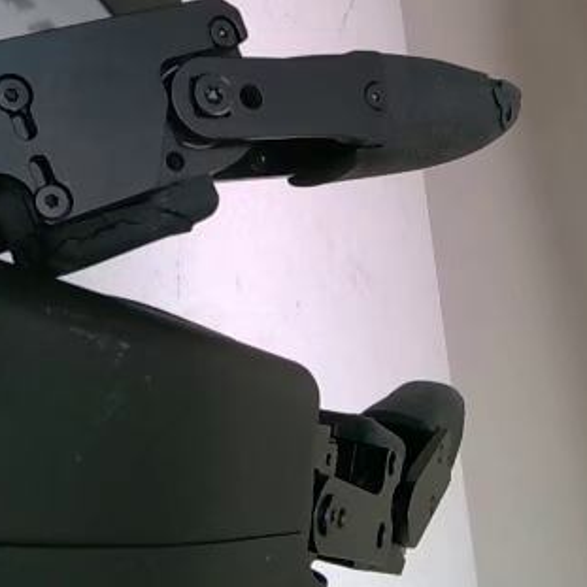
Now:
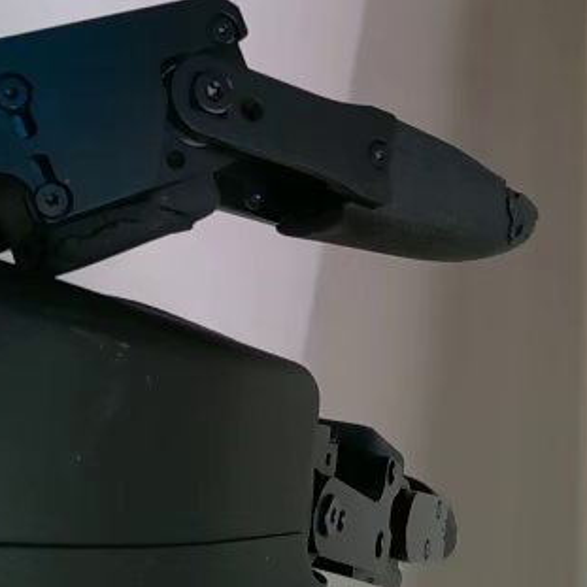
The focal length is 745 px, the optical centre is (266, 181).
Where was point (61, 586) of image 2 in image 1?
on the gripper
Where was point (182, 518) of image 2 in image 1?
on the gripper
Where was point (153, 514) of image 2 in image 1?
on the gripper
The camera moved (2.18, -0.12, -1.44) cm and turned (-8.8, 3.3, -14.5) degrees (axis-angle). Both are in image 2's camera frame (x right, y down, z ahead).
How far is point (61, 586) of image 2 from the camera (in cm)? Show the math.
Same point in image 1: it moves with the camera, so can't triangulate
Depth ≈ 6.3 cm
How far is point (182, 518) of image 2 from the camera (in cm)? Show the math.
Same point in image 1: it moves with the camera, so can't triangulate
Depth ≈ 7.2 cm
